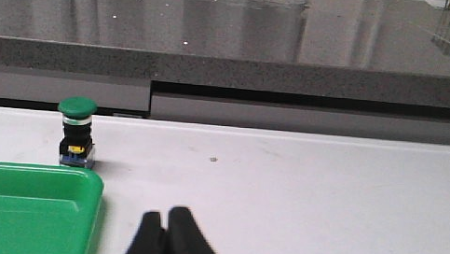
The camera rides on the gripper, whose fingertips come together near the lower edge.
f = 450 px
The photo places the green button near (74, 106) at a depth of 0.466 metres.
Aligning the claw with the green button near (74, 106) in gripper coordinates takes 0.093 metres to the left and 0.080 metres down.
